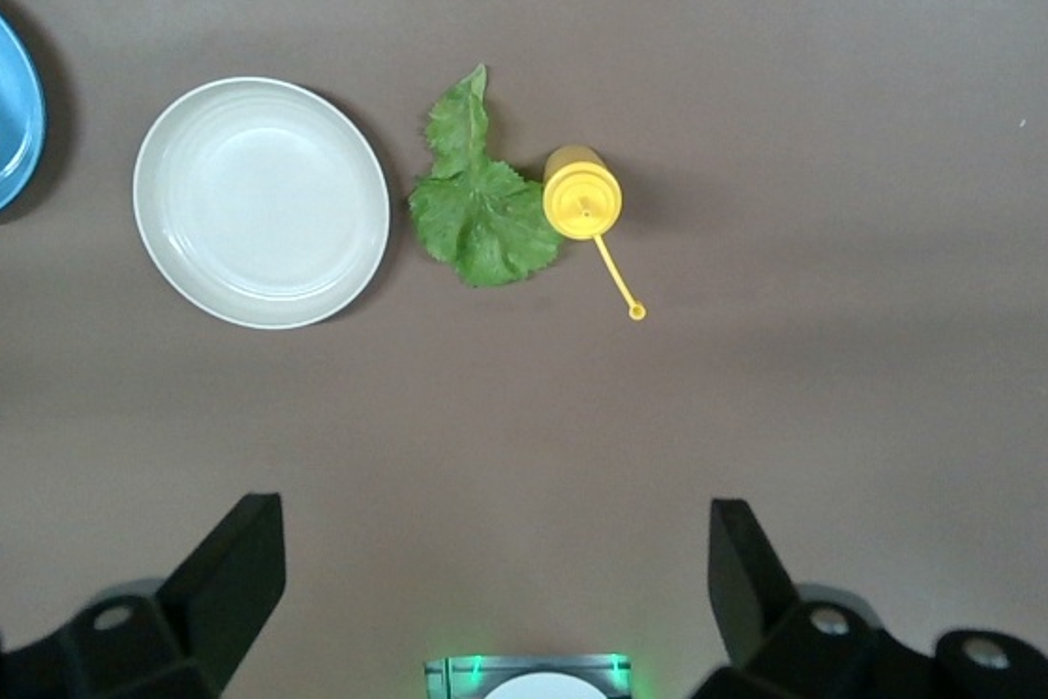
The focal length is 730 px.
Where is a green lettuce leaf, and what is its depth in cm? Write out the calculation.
Pixel: (481, 224)
Edges: (431, 111), (513, 280)
Size in the image = √((513 − 431)² + (280 − 111)²) = 188 px
Physical size ≈ 14.6 cm
Depth = focal length × physical size / size in the image = 730 × 14.6 / 188 = 56.7 cm
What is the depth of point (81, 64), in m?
0.56
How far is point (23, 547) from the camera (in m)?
0.66
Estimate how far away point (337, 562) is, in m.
0.66
